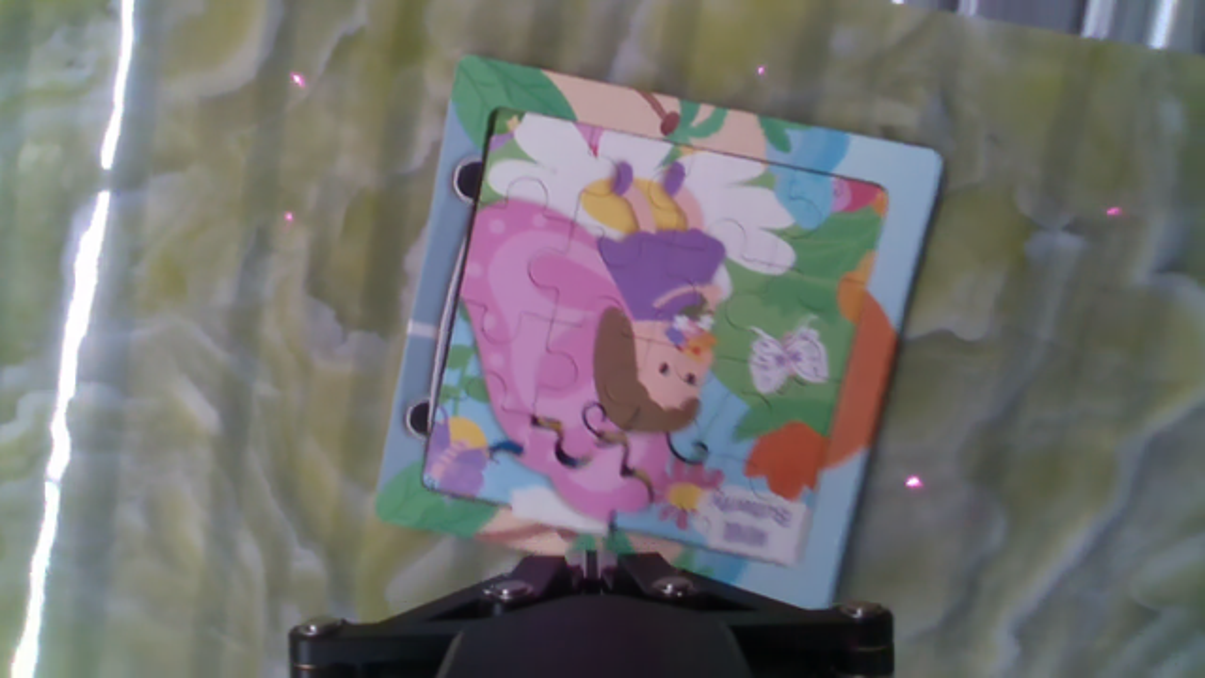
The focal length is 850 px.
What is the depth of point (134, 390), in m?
0.273
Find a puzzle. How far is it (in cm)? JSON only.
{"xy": [659, 309], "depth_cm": 26.3}
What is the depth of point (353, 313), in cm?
27.0
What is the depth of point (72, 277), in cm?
26.9
